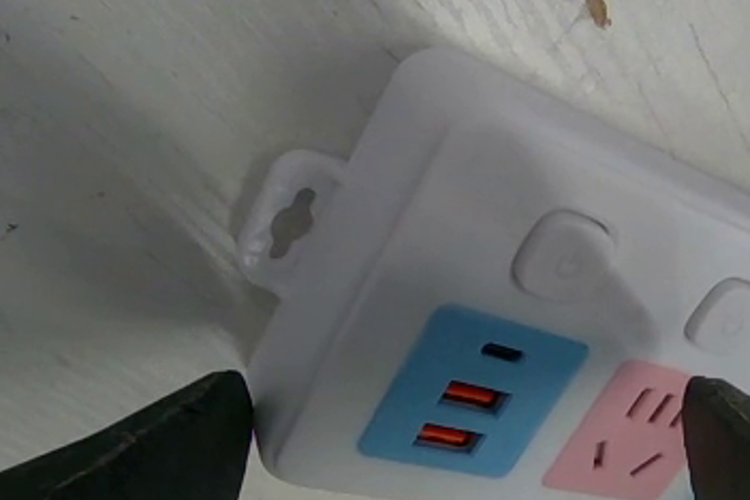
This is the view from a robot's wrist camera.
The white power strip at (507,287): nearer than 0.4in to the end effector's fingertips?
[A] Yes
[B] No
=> [B] No
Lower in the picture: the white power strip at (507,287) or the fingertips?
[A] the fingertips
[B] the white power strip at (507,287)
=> [A] the fingertips
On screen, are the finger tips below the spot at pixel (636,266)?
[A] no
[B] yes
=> [B] yes
